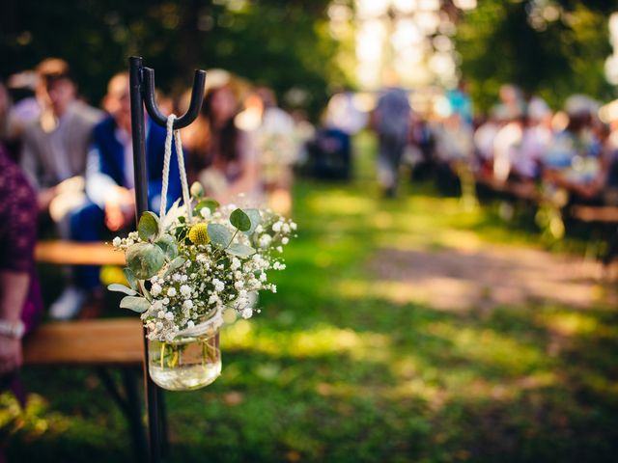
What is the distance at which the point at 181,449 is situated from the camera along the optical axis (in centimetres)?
300

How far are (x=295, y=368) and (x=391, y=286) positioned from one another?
222 centimetres

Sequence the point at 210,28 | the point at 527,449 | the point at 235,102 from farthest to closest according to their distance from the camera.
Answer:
the point at 210,28, the point at 235,102, the point at 527,449

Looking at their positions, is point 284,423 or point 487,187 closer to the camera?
point 284,423

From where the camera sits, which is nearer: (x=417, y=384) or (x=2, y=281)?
(x=2, y=281)

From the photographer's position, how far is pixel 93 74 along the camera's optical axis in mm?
6988

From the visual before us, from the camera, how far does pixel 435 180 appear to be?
14297 mm

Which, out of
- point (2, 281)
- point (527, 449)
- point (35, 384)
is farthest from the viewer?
point (35, 384)

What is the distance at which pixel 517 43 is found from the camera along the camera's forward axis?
26.7ft

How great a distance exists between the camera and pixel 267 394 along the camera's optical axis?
11.9 ft

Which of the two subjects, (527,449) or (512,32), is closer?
(527,449)

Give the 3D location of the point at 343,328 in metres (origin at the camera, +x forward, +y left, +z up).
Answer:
(4.70, -0.29, -0.82)

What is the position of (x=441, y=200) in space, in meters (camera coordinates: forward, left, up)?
(11.45, -2.74, 0.65)

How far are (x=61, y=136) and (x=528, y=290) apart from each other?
483 centimetres

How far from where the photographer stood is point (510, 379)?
3.86m

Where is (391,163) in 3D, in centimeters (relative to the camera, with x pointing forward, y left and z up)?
(1162, -173, 143)

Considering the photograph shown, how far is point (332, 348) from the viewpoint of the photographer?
14.1 feet

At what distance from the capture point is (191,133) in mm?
4984

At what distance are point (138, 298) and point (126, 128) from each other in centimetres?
354

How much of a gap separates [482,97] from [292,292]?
24.8 feet

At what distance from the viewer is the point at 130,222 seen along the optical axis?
4422 mm

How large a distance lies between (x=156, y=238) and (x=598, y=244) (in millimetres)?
6600

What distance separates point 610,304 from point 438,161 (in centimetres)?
723
